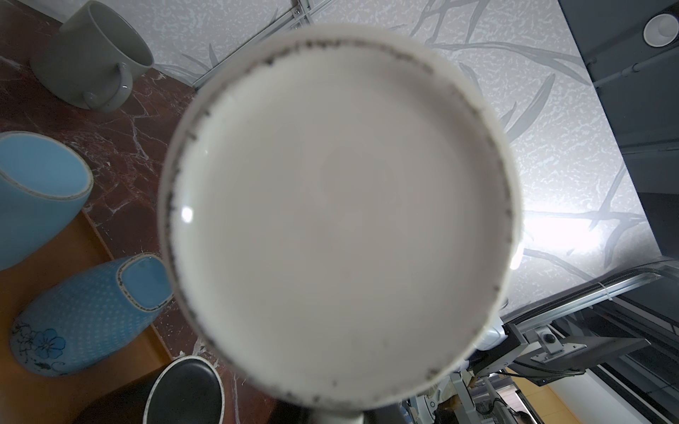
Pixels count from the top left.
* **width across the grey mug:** 0.135 metres
